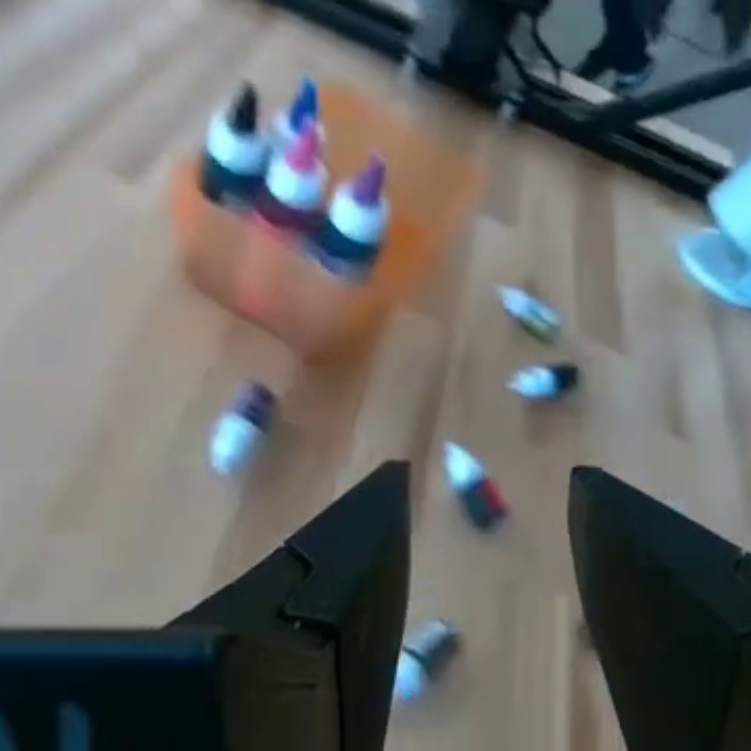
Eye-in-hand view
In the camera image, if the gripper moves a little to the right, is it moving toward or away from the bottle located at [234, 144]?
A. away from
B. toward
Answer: A
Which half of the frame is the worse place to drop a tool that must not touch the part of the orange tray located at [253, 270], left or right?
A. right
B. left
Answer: B
